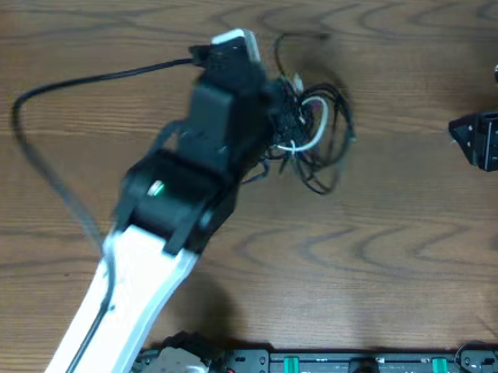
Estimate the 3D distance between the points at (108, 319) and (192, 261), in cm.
7.9
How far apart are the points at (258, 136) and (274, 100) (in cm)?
5.3
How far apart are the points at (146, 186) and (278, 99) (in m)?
0.19
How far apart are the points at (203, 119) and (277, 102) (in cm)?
13.0
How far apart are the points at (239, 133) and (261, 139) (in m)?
0.06
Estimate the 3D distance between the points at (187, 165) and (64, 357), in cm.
17.4
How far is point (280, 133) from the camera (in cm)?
58.5
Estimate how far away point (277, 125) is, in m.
0.58
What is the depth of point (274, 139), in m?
0.59
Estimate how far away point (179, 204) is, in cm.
42.7
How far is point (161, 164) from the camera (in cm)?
44.1
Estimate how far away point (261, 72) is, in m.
0.47
